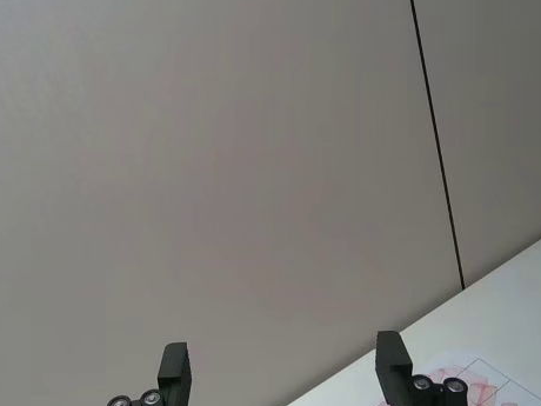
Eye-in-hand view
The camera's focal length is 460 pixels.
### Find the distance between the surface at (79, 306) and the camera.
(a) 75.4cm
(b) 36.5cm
b

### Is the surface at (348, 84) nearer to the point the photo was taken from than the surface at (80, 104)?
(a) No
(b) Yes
a

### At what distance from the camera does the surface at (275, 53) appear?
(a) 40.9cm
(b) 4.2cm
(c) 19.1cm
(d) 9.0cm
a

